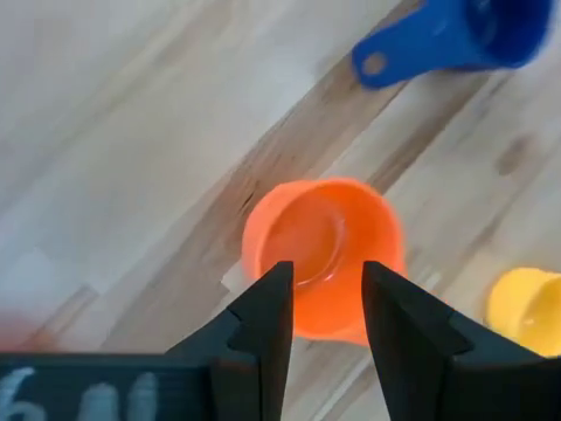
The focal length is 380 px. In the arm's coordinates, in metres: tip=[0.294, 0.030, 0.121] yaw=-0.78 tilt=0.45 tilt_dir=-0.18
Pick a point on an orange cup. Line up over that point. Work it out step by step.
Orange cup: pixel (323, 223)
Going straight down, the gripper lands at: (249, 232)
Gap right in the picture ≈ 0.055 m
Gap up in the picture ≈ -0.002 m
Picture right, in the arm's axes = (cos(yaw), sin(yaw)) = (cos(-0.78), sin(-0.78)) = (0.711, -0.703)
Picture up, in the arm's axes = (-sin(yaw), cos(yaw)) = (0.703, 0.711)
Move = gap right · picture right + gap up · picture up = 0.055 · (0.711, -0.703) + (-0.002) · (0.703, 0.711) = (0.038, -0.040) m
Goal = tip + move = (0.294, 0.030) + (0.038, -0.040) = (0.332, -0.010) m
Length of the move = √(0.038² + (-0.040)²) = 0.055 m
Lined up before the move (within 0.02 m)? 0.055 ≥ 0.02, so no
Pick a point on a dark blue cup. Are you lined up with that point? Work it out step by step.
Dark blue cup: pixel (465, 40)
Going straight down, the gripper lands at: (249, 232)
Gap right in the picture ≈ 0.121 m
Gap up in the picture ≈ 0.105 m
Picture right, in the arm's axes = (cos(yaw), sin(yaw)) = (cos(-0.78), sin(-0.78)) = (0.711, -0.703)
Picture up, in the arm's axes = (-sin(yaw), cos(yaw)) = (0.703, 0.711)
Move = gap right · picture right + gap up · picture up = 0.121 · (0.711, -0.703) + 0.105 · (0.703, 0.711) = (0.160, -0.010) m
Goal = tip + move = (0.294, 0.030) + (0.160, -0.010) = (0.454, 0.020) m
Length of the move = √(0.160² + (-0.010)²) = 0.160 m
Lined up (within 0.02 m)? 0.160 ≥ 0.02, so no
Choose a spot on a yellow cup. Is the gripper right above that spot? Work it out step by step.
Yellow cup: pixel (546, 309)
Going straight down, the gripper lands at: (249, 232)
Gap right in the picture ≈ 0.261 m
Gap up in the picture ≈ -0.085 m
Picture right, in the arm's axes = (cos(yaw), sin(yaw)) = (cos(-0.78), sin(-0.78)) = (0.711, -0.703)
Picture up, in the arm's axes = (-sin(yaw), cos(yaw)) = (0.703, 0.711)
Move = gap right · picture right + gap up · picture up = 0.261 · (0.711, -0.703) + (-0.085) · (0.703, 0.711) = (0.126, -0.244) m
Goal = tip + move = (0.294, 0.030) + (0.126, -0.244) = (0.420, -0.214) m
Length of the move = √(0.126² + (-0.244)²) = 0.275 m
Lined up (within 0.02 m)? 0.275 ≥ 0.02, so no
